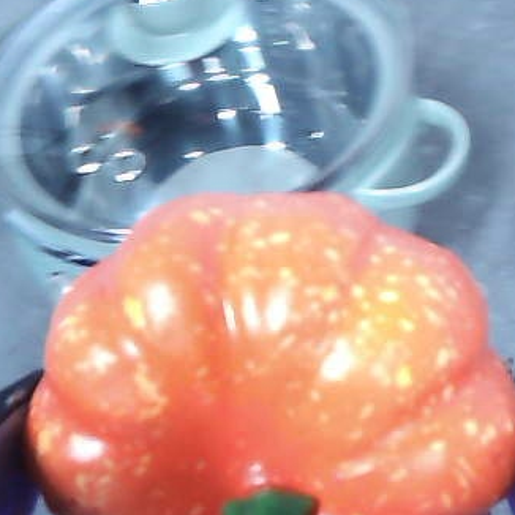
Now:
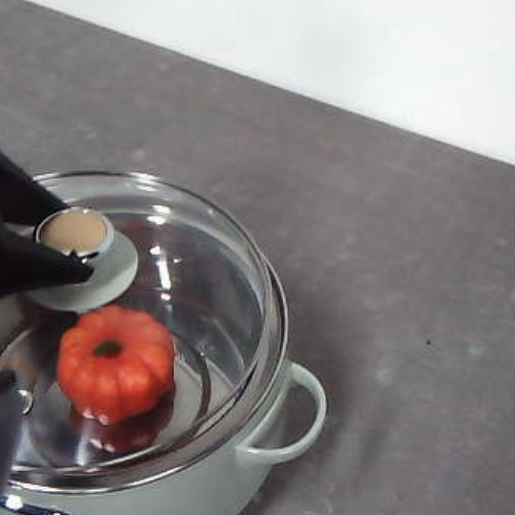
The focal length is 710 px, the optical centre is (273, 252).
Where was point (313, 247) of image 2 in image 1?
[440, 21]
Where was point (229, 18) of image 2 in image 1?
out of view
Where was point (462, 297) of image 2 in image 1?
out of view
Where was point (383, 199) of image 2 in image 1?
out of view
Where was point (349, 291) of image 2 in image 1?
[489, 62]
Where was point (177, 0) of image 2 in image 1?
out of view
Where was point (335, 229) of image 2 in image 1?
out of view
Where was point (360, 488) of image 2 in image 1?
out of view
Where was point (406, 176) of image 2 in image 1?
out of view
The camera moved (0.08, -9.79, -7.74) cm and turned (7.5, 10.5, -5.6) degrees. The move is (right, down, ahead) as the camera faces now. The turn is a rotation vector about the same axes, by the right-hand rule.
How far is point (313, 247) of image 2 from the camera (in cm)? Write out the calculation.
Same point in image 1: (440, 21)
Lens distortion: small
Corrected for the turn = (440, 21) rotated by (-7.5, -10.5, 5.6) degrees = (320, 135)
Disparity in y = 135 - 247 = -112 px
Pixels from centre = 135 - 252 = -117 px
Depth = (focal length · move down - pixels from centre · move ahead) / disparity = (710 · (-9.79) - (-117) · (-7.74)) / (-112) = (-6950.9 - 905.58) / (-112) = -7856.48 / (-112) = 70.1 cm
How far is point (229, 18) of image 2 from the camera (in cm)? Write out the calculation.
Same point in image 1: out of view, so can't triangulate
Depth by eye ≈ 87.2 cm
